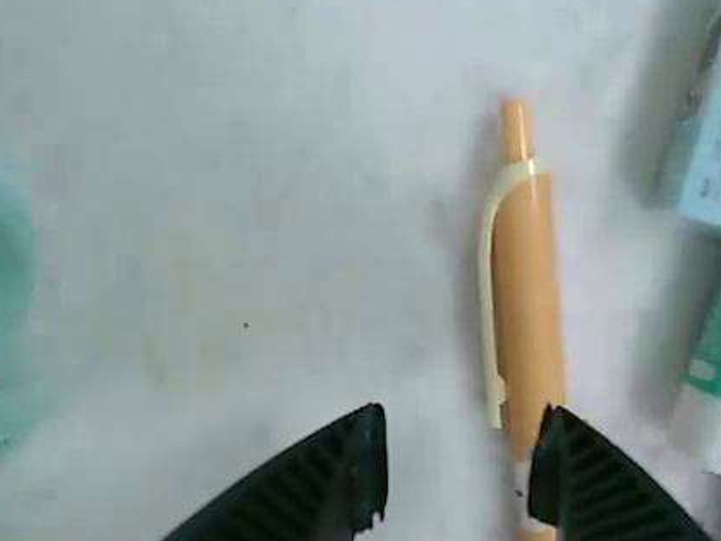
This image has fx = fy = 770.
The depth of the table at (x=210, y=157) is 0.144 meters.
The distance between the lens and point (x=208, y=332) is 0.146 meters.
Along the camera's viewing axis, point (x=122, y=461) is 0.149 meters out.
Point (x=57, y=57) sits 0.143 meters from the camera.
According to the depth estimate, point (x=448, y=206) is 0.143 meters from the camera.
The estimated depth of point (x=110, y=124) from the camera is 0.144 meters.
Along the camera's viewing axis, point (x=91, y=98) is 0.144 meters out.
